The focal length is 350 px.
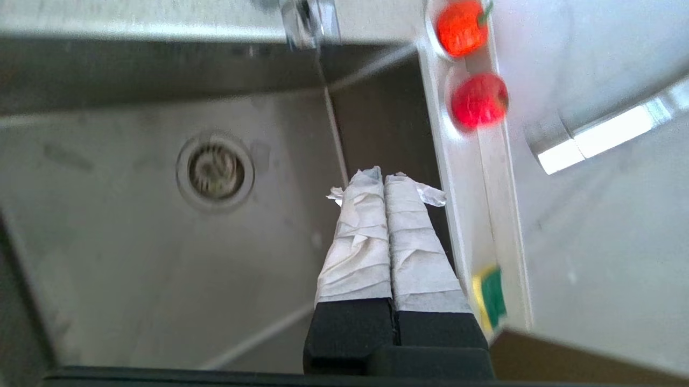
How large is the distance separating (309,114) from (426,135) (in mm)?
211

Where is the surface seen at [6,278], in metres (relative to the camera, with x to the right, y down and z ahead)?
(-0.354, 0.084, 0.360)

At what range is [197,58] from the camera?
0.341 meters

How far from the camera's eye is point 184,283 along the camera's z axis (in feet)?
1.571

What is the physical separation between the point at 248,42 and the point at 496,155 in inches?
16.87

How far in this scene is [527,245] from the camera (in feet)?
1.968

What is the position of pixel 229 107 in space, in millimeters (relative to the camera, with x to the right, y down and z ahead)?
(-176, -136, 521)

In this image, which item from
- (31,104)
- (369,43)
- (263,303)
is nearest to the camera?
(31,104)

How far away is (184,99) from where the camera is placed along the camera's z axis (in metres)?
0.466

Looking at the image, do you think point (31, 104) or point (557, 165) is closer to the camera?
point (31, 104)

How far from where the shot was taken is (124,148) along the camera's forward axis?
0.431 m

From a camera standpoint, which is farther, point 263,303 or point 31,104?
point 263,303

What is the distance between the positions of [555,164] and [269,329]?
1.698ft

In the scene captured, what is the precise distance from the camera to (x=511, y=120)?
22.01 inches

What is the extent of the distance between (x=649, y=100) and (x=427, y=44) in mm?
289

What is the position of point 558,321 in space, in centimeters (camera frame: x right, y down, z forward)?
(36.6, 21.3, 60.0)

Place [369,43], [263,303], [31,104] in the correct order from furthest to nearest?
1. [263,303]
2. [369,43]
3. [31,104]

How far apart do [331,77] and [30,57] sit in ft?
1.274

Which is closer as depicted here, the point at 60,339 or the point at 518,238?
the point at 60,339

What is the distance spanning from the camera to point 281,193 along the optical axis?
22.92 inches

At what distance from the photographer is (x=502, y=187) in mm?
590

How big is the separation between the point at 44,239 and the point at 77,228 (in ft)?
0.101

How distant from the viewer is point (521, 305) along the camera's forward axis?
2.075 feet
